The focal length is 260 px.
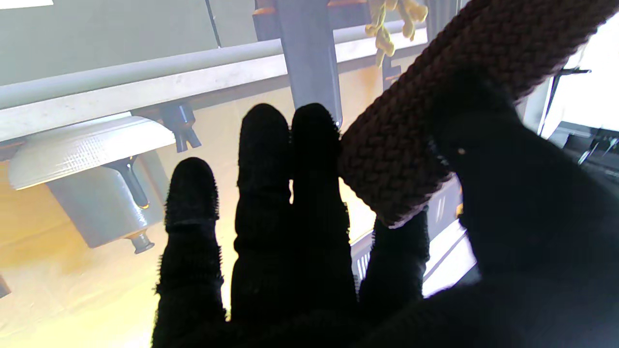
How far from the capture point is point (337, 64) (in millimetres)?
405

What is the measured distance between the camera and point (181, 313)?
88 mm

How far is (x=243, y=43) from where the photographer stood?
12.77 inches

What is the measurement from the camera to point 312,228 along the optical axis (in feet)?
0.312

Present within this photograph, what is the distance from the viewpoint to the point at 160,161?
12.31 inches

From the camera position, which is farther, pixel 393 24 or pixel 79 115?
pixel 393 24

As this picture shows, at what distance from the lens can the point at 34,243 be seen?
270 millimetres

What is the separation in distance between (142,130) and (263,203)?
0.883 feet

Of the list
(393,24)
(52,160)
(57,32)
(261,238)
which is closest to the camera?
(261,238)

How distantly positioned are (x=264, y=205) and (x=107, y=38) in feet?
0.933

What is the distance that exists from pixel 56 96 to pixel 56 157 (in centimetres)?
6.0

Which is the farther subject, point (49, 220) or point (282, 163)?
point (49, 220)

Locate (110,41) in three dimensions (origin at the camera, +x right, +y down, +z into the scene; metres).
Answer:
(-0.197, -0.131, 0.258)

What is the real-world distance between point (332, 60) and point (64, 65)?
316mm

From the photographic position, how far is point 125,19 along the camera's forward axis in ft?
0.852

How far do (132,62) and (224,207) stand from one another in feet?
0.665

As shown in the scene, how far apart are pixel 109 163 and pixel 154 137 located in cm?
5.3

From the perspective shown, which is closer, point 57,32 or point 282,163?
point 282,163

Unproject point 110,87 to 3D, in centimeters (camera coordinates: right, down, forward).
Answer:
(-20.4, -8.9, 26.8)

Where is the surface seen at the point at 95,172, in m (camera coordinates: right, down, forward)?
(-0.229, -0.002, 0.282)

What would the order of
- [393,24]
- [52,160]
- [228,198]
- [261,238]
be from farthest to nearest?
[393,24]
[228,198]
[52,160]
[261,238]

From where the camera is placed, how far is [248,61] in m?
0.334

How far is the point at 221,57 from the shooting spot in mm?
316
